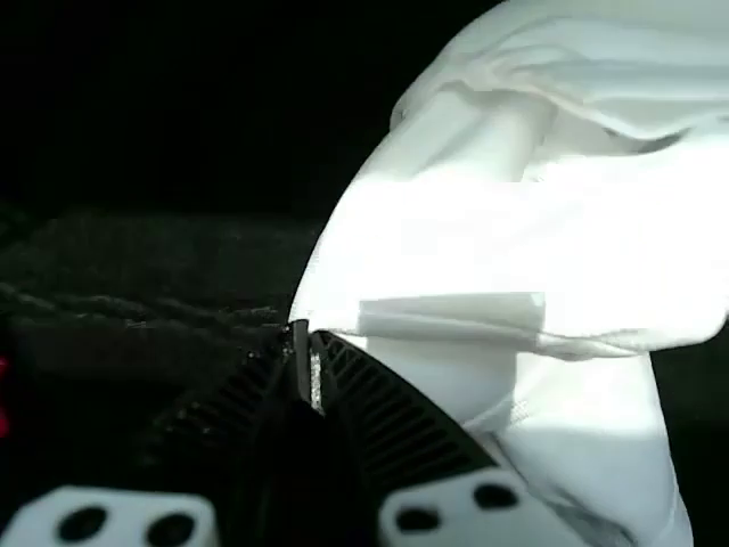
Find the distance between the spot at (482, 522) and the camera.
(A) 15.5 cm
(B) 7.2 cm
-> B
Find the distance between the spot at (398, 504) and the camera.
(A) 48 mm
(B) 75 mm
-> B
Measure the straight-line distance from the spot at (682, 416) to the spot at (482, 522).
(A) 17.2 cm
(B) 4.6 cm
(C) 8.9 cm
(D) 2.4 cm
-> A
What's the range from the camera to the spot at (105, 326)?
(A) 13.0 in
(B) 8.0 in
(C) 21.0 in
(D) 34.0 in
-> B
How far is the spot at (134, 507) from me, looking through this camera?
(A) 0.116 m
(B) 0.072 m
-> B
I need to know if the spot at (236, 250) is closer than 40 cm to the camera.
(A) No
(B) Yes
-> B
